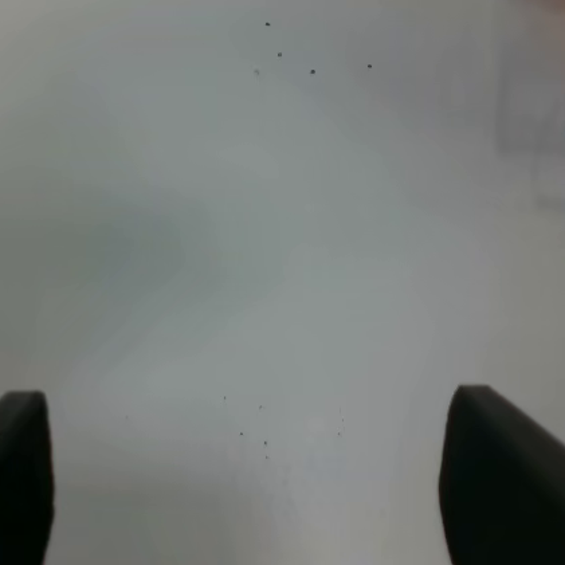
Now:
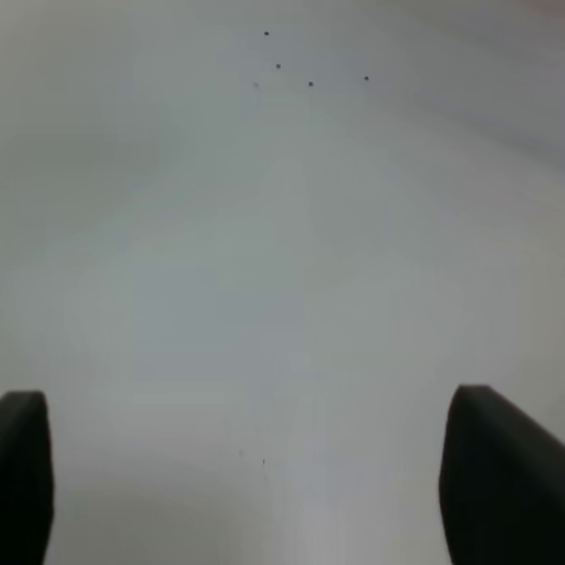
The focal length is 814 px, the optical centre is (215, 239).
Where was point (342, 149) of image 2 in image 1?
[347, 133]
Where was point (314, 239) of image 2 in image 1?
[319, 219]
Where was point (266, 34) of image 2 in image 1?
[268, 25]
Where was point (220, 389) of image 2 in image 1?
[220, 369]
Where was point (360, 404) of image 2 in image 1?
[370, 385]
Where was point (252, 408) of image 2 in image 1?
[254, 389]
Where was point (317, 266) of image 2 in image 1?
[322, 246]
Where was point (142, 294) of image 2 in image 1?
[138, 273]
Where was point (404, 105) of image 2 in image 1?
[410, 91]
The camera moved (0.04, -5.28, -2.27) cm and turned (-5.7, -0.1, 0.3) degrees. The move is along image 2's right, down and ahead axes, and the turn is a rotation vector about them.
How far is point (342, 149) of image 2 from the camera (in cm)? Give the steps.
Match in image 1: (347, 133)
Lens distortion: small
Without the rotation = (347, 133) rotated by (5.7, 0.1, -0.3) degrees = (350, 49)
Shift in y = 49 - 149 = -100 px
Pixels from centre = 49 - 239 = -190 px
Depth = (focal length * move down - pixels from centre * move ahead) / shift = (814 * (-5.28) - (-190) * (-2.27)) / (-100) = (-4297.92 - 431.3) / (-100) = -4729.22 / (-100) = 47.3 cm
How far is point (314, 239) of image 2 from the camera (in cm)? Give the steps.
Match in image 1: (319, 219)
Lens distortion: small
Without the rotation = (319, 219) rotated by (5.7, 0.1, -0.3) degrees = (321, 137)
Shift in y = 137 - 239 = -102 px
Pixels from centre = 137 - 239 = -102 px
Depth = (focal length * move down - pixels from centre * move ahead) / shift = (814 * (-5.28) - (-102) * (-2.27)) / (-102) = (-4297.92 - 231.54) / (-102) = -4529.46 / (-102) = 44.4 cm
